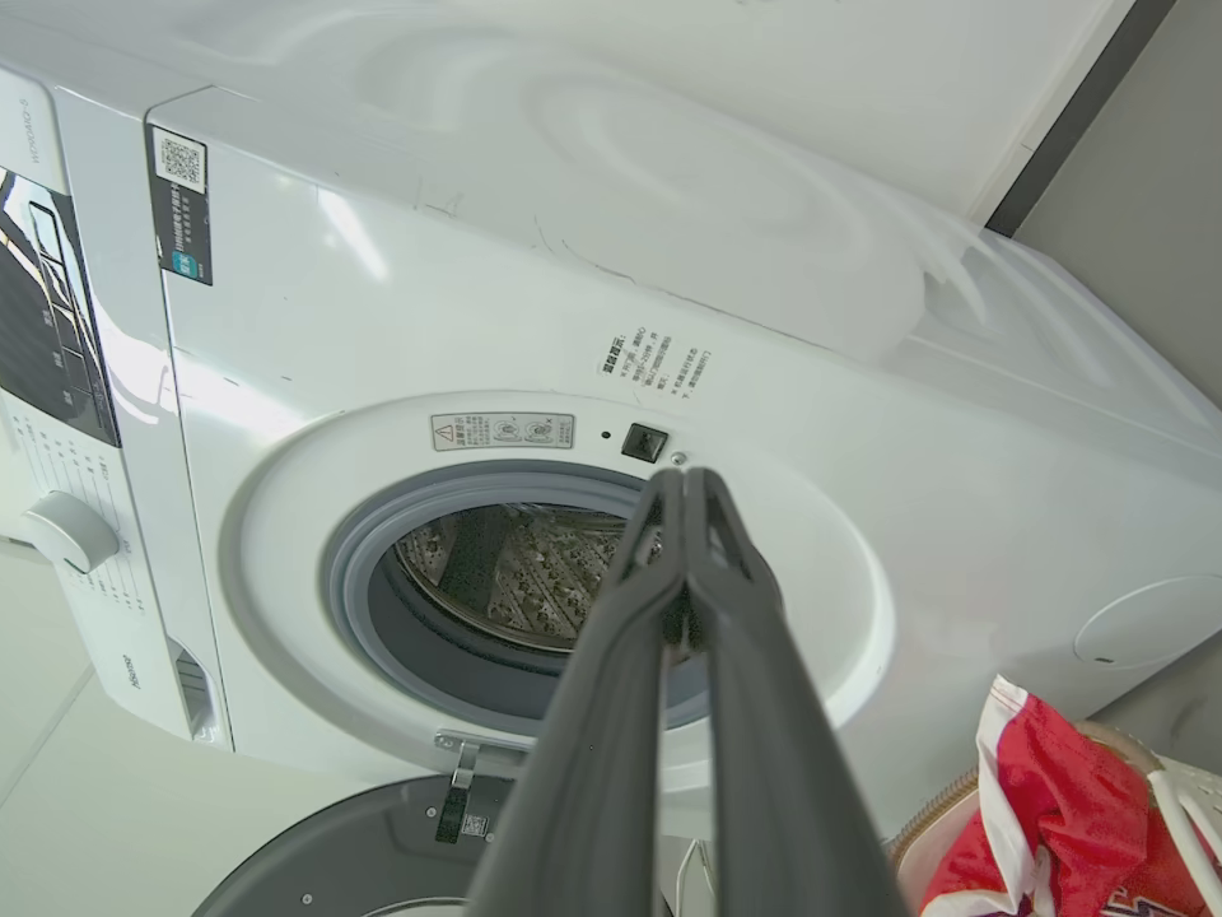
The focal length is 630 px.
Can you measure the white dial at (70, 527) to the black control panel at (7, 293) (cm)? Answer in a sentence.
The straight-line distance between the white dial at (70, 527) and the black control panel at (7, 293) is 16.9 cm.

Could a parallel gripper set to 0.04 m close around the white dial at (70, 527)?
Nope.

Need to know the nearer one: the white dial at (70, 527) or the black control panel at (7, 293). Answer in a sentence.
Comparing the white dial at (70, 527) with the black control panel at (7, 293), the nearer to the camera is the black control panel.

